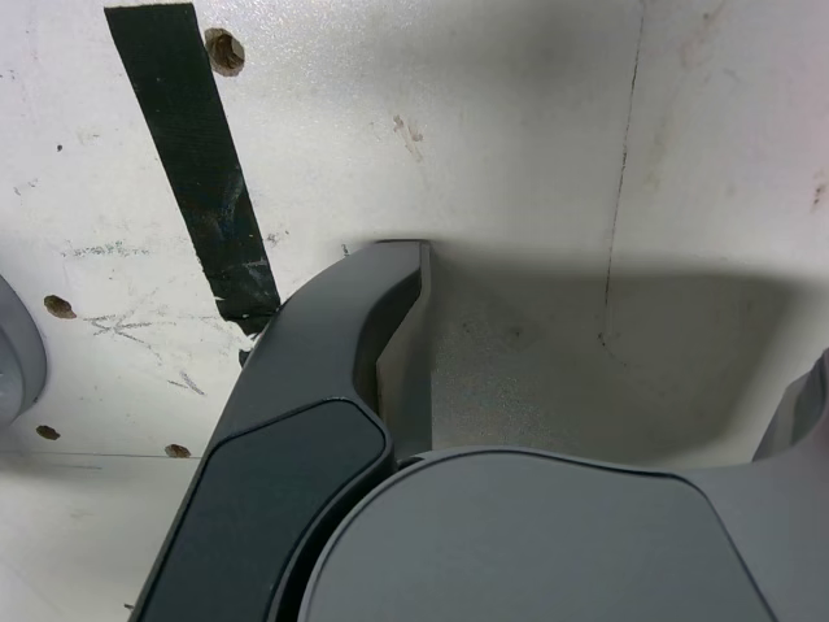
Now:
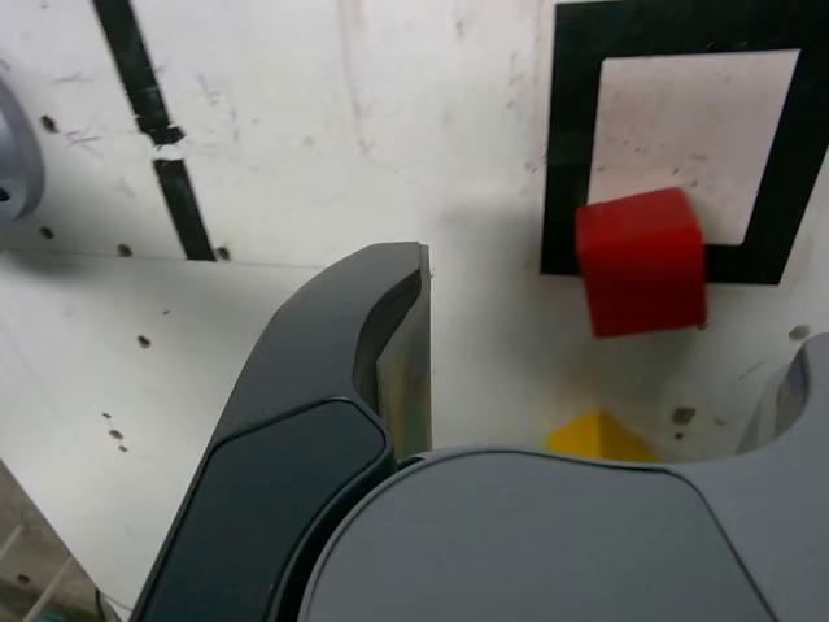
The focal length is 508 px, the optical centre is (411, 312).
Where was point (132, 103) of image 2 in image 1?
[212, 281]
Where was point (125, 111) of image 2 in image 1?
[199, 291]
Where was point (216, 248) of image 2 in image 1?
hidden
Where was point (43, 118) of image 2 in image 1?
[49, 299]
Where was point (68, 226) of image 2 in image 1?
[84, 425]
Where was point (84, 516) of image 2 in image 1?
out of view
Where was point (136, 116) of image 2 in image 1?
[217, 298]
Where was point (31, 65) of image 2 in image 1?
[32, 230]
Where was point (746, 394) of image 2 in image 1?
out of view
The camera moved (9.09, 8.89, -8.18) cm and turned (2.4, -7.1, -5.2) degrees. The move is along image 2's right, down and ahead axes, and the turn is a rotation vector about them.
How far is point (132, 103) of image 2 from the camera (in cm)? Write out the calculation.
In image 1: (212, 281)
Lens distortion: small
Without the rotation = (212, 281) rotated by (-2.4, 7.1, 5.2) degrees = (284, 289)
Shift in y = 289 - 103 = 186 px
Pixels from centre = 289 - 312 = -23 px
Depth = (focal length · move down - pixels from centre · move ahead) / shift = (508 · 8.89 - (-23) · (-8.18)) / 186 = (4516.12 - 188.14) / 186 = 4327.98 / 186 = 23.3 cm
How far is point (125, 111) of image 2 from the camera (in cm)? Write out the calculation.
In image 1: (199, 291)
Lens distortion: small
Without the rotation = (199, 291) rotated by (-2.4, 7.1, 5.2) degrees = (271, 297)
Shift in y = 297 - 111 = 186 px
Pixels from centre = 297 - 312 = -15 px
Depth = (focal length · move down - pixels from centre · move ahead) / shift = (508 · 8.89 - (-15) · (-8.18)) / 186 = (4516.12 - 122.7) / 186 = 4393.42 / 186 = 23.6 cm
